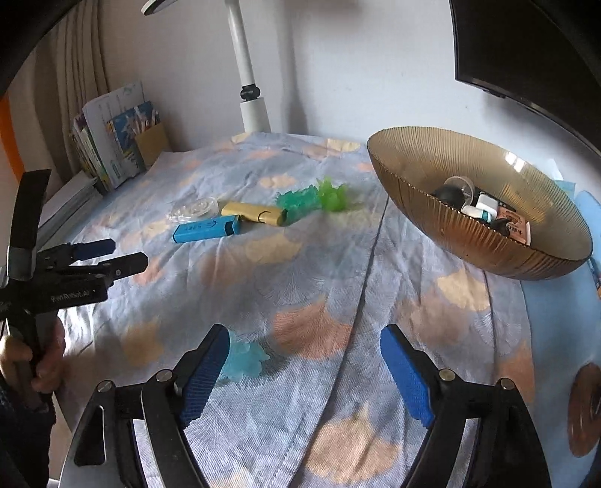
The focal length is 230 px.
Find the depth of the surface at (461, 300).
146 mm.
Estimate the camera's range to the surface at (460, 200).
200 mm.
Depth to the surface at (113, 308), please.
182 mm.
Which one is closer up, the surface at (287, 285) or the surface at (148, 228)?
The surface at (287, 285).
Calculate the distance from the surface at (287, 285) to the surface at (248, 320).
41 mm.
